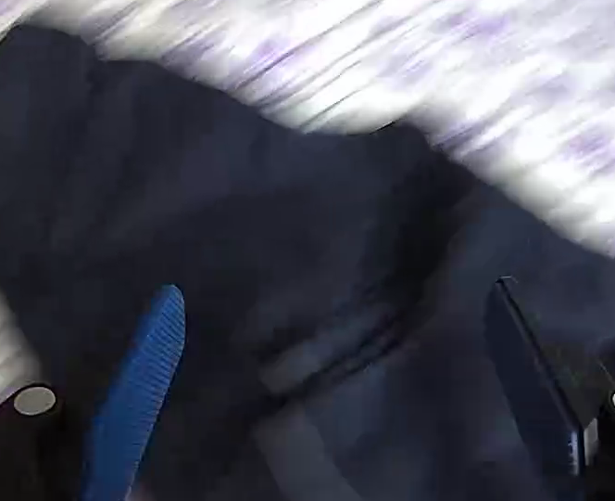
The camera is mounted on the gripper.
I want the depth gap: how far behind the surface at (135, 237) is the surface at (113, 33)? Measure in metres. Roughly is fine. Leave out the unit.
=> 0.19
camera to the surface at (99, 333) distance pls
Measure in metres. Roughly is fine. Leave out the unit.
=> 0.23
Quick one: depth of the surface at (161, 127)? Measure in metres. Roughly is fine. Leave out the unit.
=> 0.31
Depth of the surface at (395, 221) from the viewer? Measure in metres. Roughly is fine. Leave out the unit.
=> 0.26
